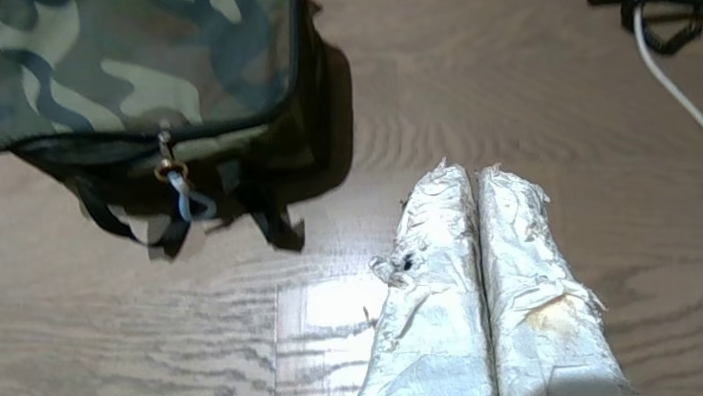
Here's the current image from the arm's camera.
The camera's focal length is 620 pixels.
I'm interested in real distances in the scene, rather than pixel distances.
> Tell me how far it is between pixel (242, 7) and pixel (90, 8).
15.2 centimetres
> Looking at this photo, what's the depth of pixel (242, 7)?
62.7 centimetres
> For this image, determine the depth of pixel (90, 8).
64.7 centimetres
